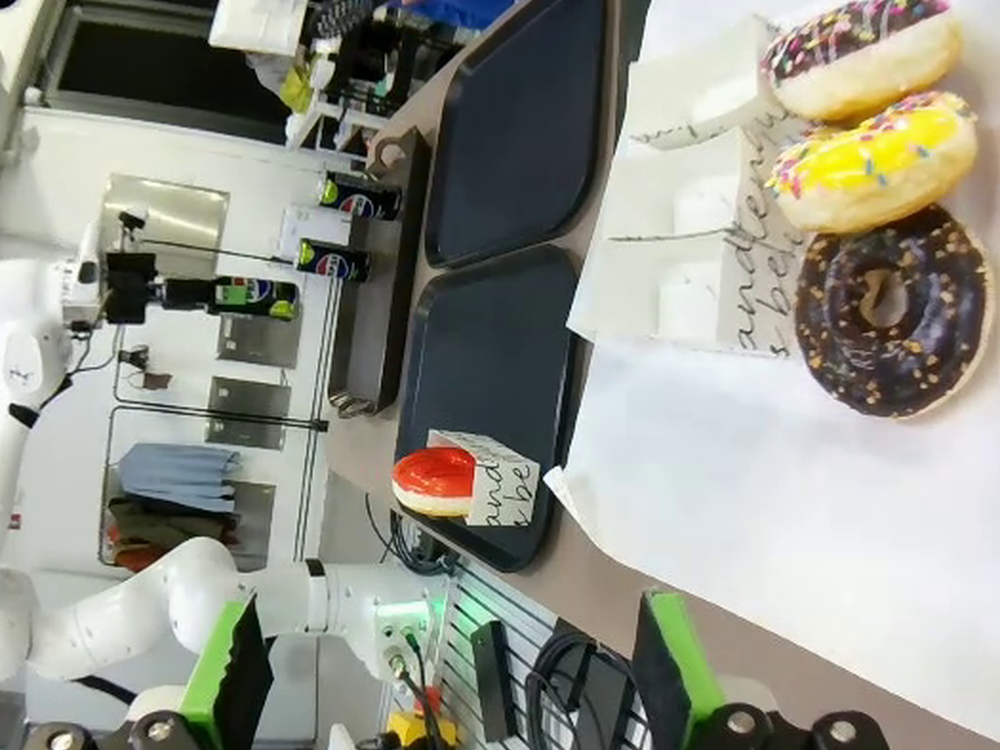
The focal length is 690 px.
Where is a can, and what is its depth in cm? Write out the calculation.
Location: (328, 259)
Opposite edges: (297, 253), (368, 268)
Size in the image = √((368 - 297)² + (268 - 253)²) = 73 px
Real size ≈ 11.1 cm
Depth = focal length × real size / size in the image = 690 × 11.1 / 73 = 104.9 cm
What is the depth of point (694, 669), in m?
0.100
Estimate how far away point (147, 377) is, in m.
3.418
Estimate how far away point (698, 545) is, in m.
0.345
